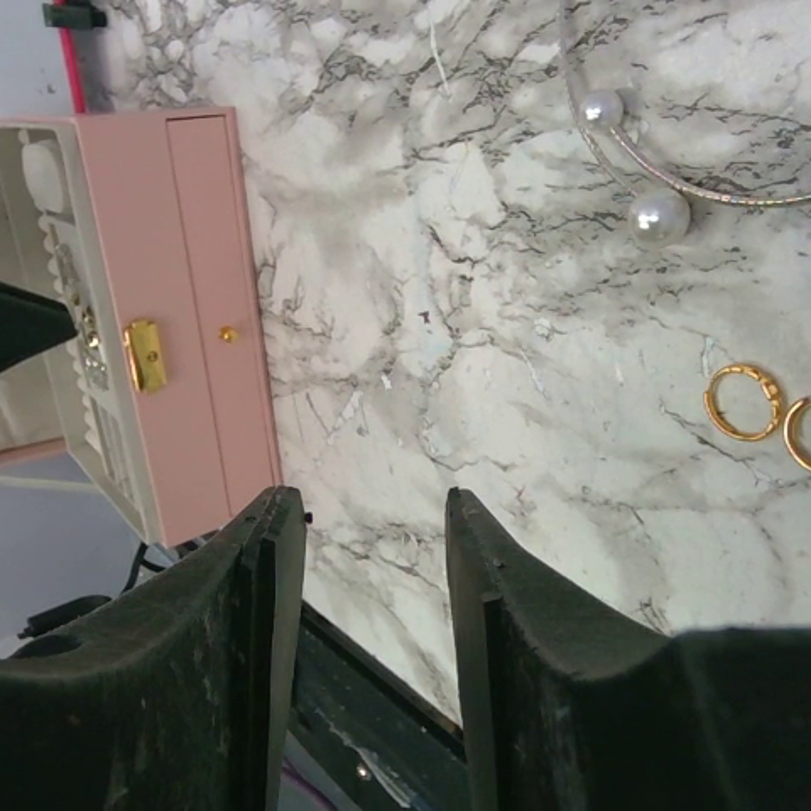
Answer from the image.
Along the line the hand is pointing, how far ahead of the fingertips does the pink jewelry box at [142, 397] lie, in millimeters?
The pink jewelry box at [142, 397] is 167 millimeters ahead.
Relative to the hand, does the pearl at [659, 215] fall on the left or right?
right
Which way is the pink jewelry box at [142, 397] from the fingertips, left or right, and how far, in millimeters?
126 millimeters left, more or less.
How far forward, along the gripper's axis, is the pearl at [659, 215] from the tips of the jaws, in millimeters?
75 millimeters ahead.
